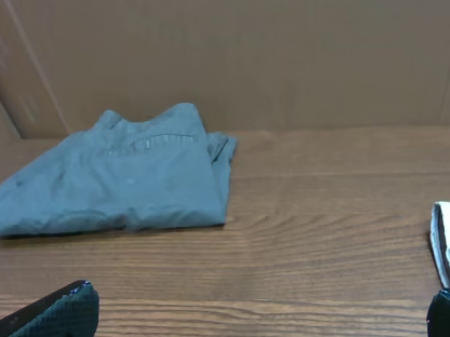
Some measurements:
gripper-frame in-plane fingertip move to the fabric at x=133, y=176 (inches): left: 6.5, down: 4.7
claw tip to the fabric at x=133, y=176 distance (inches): 15.0
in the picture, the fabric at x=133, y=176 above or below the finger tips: above
